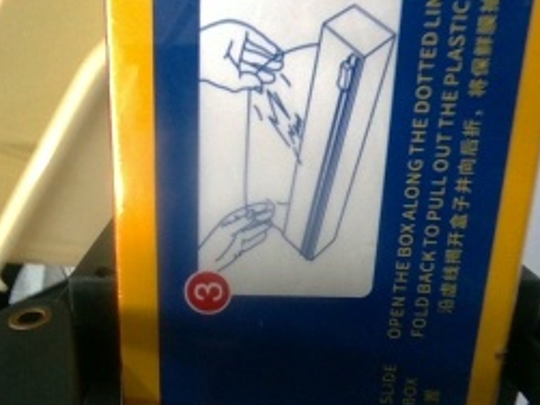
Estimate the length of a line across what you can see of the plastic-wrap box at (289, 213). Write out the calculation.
Physical size ≈ 5.5 cm
Endpoints: (117, 213), (526, 213)
Apparent size = 526 - 117 = 409 px
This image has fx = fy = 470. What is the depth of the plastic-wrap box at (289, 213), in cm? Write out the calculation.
Depth = focal length · physical size / apparent size = 470 · 5.5 / 409 = 6.3 cm
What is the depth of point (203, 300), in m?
0.066
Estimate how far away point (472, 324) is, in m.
0.067
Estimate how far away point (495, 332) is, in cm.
6.8
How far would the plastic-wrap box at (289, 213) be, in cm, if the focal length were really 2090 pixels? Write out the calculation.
Depth = focal length · physical size / apparent size = 2090 · 5.5 / 409 = 28.1 cm
